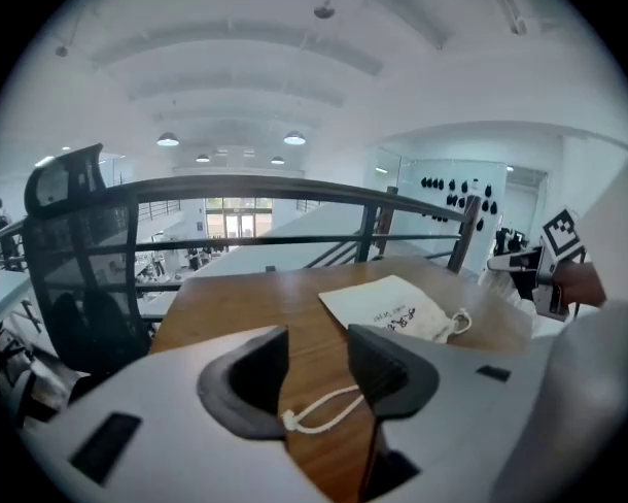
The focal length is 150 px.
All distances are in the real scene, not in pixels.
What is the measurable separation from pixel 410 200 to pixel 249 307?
914mm

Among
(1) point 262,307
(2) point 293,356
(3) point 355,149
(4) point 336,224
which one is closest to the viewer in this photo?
(2) point 293,356

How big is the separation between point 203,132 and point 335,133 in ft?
13.036

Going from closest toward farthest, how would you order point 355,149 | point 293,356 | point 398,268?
point 293,356 → point 398,268 → point 355,149

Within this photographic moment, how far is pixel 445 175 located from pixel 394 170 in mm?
1310

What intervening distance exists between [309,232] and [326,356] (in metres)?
2.004

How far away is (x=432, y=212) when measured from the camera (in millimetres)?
893

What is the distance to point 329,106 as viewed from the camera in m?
3.112

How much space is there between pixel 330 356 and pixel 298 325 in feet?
0.283

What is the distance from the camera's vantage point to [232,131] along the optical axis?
3717 millimetres

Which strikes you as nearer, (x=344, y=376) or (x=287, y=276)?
(x=344, y=376)

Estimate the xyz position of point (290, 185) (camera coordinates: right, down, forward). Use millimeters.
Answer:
(-82, -235, 519)

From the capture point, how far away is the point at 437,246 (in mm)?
3166

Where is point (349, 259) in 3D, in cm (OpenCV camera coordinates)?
(59.7, 13.1, 256.2)

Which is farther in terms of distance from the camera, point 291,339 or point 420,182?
point 420,182

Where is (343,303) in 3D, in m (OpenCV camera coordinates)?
(0.067, 0.120, 0.344)

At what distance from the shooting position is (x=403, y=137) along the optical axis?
2.078m

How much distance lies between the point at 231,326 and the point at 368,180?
3797 mm

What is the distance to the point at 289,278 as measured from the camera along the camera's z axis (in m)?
0.431

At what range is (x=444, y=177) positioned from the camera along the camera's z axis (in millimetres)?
2831

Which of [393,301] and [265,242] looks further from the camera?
[265,242]

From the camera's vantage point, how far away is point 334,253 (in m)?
2.473

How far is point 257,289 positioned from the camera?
1.218 feet
